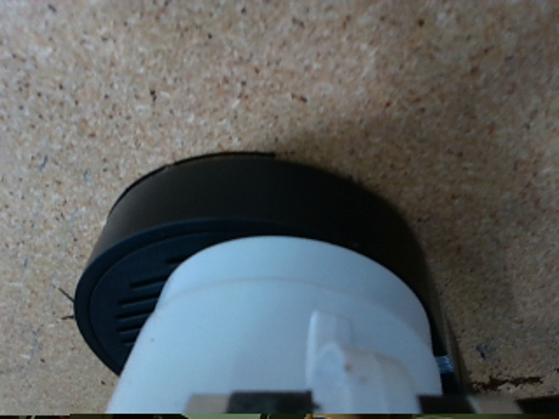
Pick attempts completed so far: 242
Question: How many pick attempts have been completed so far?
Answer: So far, 242 pick attempts have been completed.

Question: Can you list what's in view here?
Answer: I can see a rounded black object with slots, a smooth white rounded object, and a speckled tan surface.

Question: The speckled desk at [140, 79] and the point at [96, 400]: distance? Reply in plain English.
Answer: The vector from the speckled desk at [140, 79] to the point at [96, 400] has a length of 20.2 centimetres.

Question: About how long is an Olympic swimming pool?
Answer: An Olympic swimming pool is 50 metres long.

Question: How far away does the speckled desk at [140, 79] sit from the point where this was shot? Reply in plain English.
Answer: The speckled desk at [140, 79] has a depth from the camera of 14.8 centimetres.

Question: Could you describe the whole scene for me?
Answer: A close-up view shows a dark, rounded object with slots in its face against a speckled tan surface. A smooth white rounded form covers part of it and fills much of the lower middle of the picture. The lighting is soft, with a shadow toward the right.

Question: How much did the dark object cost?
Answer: I can't tell that from the photo.

